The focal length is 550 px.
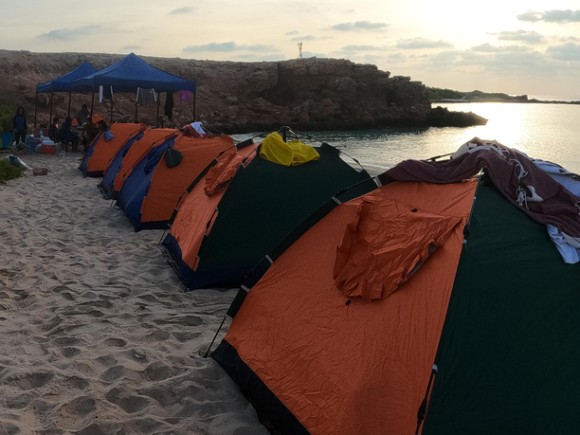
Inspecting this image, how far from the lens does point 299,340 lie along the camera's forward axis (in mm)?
3834

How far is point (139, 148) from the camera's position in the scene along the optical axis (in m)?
11.0

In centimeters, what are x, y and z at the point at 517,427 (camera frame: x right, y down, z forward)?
(119, 110, 292)

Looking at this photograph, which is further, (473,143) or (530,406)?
(473,143)

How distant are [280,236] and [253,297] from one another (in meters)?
2.01

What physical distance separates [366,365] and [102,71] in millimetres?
17200

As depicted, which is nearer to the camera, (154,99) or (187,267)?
(187,267)

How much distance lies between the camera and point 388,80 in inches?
2284

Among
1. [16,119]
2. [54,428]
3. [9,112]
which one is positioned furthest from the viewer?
[9,112]

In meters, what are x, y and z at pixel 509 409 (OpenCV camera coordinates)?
(1.16, 1.02, 2.95)

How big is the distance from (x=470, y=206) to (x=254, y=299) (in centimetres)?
181

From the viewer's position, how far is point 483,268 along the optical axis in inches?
127

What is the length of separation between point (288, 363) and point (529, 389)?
5.01 ft

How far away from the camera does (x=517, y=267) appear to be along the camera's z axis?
3306 millimetres

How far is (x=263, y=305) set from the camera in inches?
169

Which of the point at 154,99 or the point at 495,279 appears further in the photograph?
the point at 154,99

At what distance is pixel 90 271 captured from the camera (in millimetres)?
6617

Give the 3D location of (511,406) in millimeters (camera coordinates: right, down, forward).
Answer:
(1170, 998, 2954)

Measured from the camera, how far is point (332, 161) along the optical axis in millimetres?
6774

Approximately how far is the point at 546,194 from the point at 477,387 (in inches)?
58.2

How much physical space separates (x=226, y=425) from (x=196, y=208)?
3748 mm

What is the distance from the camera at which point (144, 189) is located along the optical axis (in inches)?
353

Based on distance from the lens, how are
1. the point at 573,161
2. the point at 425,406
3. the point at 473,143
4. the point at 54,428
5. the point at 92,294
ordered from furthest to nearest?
the point at 573,161 > the point at 92,294 > the point at 473,143 > the point at 54,428 > the point at 425,406
